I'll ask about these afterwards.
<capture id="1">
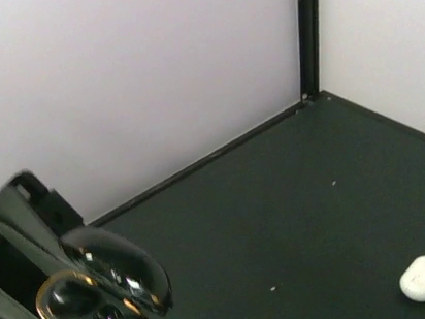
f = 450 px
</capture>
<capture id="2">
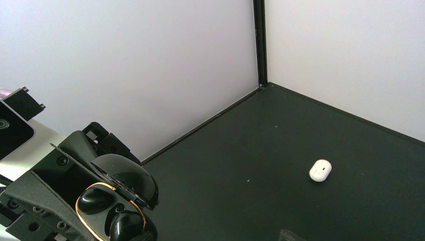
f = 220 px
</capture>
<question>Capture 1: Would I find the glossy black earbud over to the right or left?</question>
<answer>left</answer>
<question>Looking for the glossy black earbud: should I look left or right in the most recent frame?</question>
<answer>left</answer>
